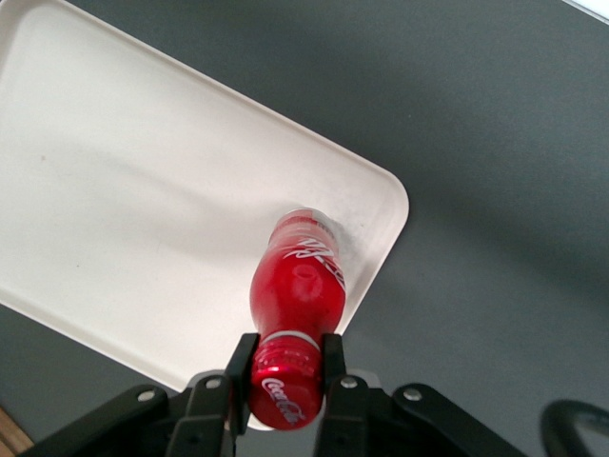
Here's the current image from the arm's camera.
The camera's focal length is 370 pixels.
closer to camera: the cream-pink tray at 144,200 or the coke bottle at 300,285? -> The coke bottle
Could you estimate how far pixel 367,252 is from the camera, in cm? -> About 32.9 centimeters
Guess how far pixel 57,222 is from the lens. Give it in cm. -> About 33.1 centimeters
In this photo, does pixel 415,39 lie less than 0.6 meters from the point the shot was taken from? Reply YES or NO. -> YES
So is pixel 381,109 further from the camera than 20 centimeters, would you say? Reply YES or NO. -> YES
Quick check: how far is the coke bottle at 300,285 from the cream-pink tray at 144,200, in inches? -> About 8.8 inches
